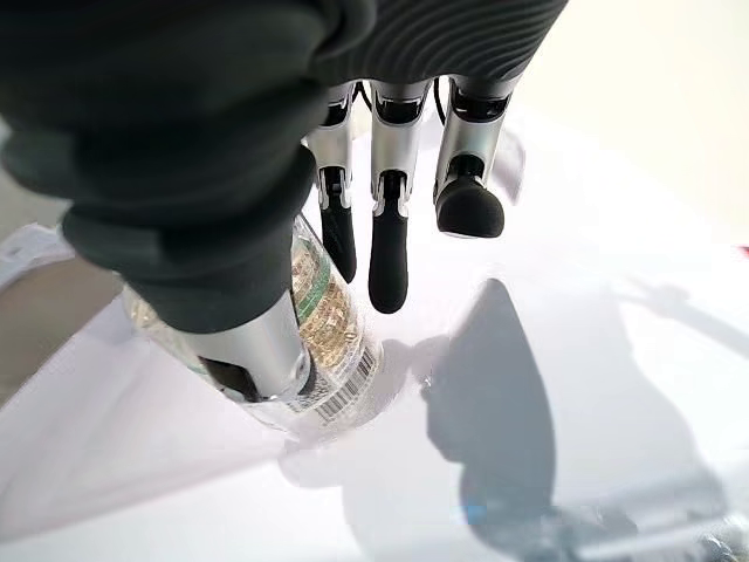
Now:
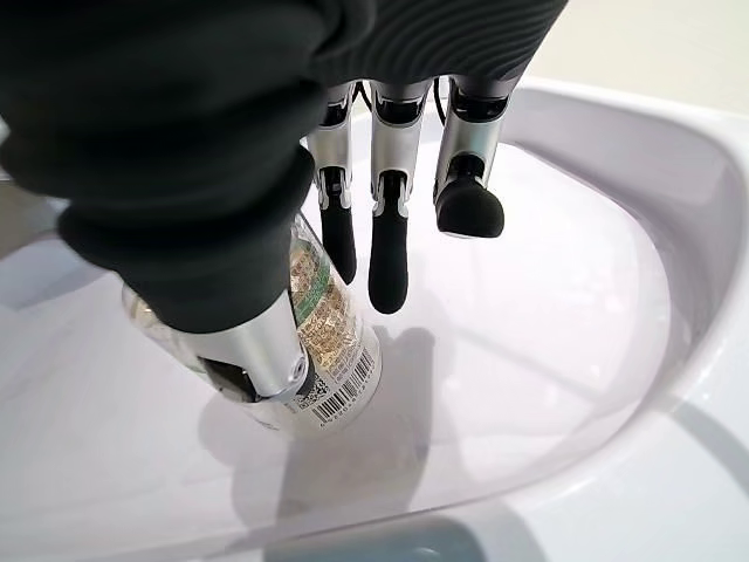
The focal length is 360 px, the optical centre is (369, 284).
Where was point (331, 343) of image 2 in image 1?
moved
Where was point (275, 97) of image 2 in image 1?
on the gripper
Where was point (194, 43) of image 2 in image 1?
on the gripper
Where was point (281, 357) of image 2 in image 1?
on the gripper
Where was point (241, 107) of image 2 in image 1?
on the gripper
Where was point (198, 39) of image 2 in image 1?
on the gripper
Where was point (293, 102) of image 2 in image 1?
on the gripper
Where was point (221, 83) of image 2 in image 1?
on the gripper
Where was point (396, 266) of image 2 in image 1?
on the gripper
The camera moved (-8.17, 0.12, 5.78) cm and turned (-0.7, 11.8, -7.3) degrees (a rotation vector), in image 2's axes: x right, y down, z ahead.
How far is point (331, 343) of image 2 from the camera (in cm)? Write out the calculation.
In image 1: it moved, so can't triangulate
Estimated depth ≈ 11.2 cm
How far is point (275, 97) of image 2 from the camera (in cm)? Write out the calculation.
In image 1: it moves with the camera, so can't triangulate
Estimated depth ≈ 4.8 cm
